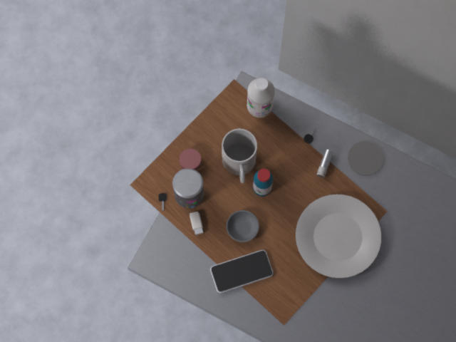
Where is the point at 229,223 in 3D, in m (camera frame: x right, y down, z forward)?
(0.003, 0.129, 2.686)

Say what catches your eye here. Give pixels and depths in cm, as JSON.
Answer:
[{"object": "can", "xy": [188, 188], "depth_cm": 261.1}, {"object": "phone", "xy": [241, 271], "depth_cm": 265.7}]

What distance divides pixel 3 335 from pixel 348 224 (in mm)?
1184

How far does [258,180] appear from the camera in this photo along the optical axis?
2627 millimetres

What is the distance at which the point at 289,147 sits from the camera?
2755mm

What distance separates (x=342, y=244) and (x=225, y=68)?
3.335 feet

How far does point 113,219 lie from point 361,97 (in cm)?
85.5

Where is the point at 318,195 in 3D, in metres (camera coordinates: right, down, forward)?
(0.225, 0.061, 2.720)

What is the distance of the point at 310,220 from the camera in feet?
8.827

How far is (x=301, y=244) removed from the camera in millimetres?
2669

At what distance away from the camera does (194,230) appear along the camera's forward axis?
268.2cm

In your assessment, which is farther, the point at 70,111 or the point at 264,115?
the point at 70,111

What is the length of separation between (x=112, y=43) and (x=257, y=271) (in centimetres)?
118.4

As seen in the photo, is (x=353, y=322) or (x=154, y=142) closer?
(x=353, y=322)

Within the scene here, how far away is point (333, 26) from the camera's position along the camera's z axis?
3.007 m

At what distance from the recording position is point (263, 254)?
8.758 feet

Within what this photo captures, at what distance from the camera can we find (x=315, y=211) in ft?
8.844
